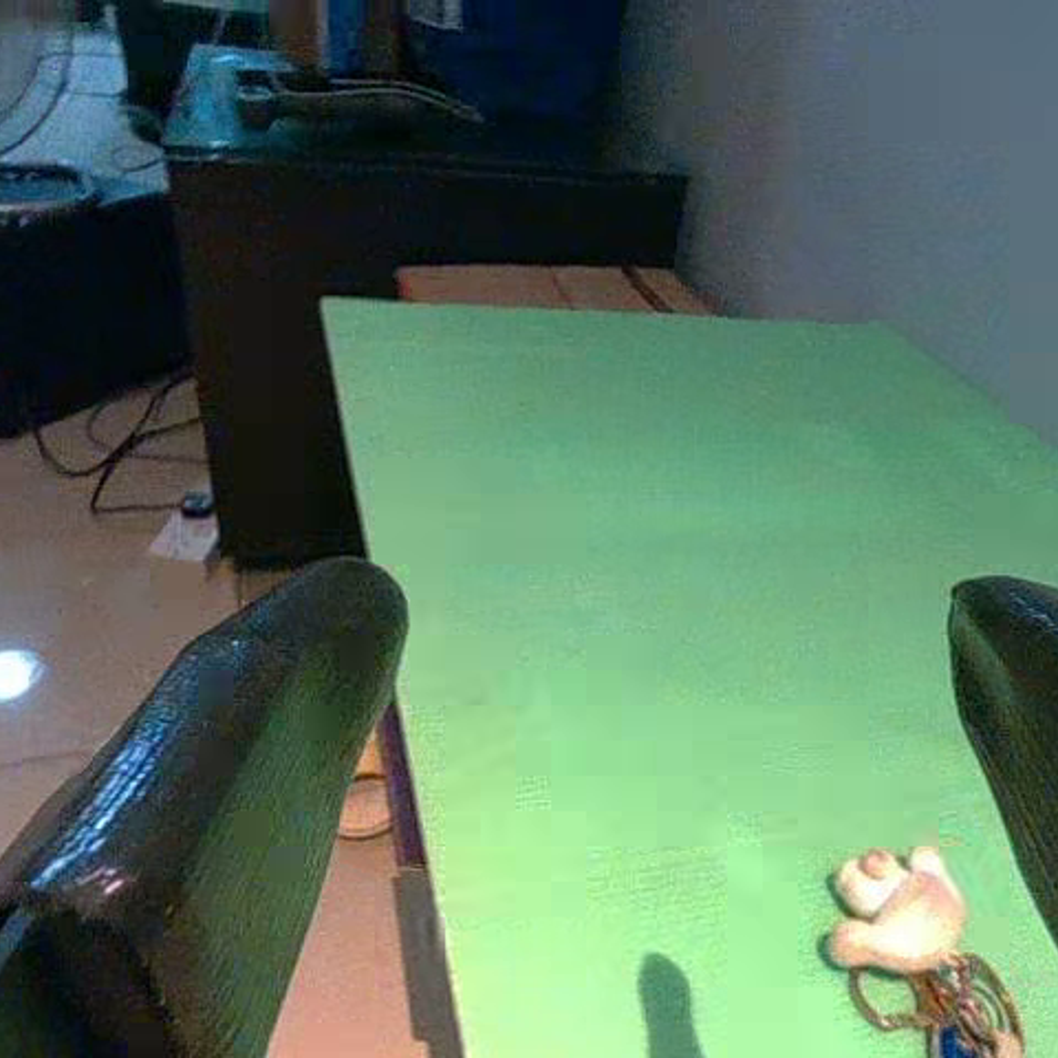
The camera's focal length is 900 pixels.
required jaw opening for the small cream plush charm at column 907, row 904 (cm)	3.7
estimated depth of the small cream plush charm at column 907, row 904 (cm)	27.7
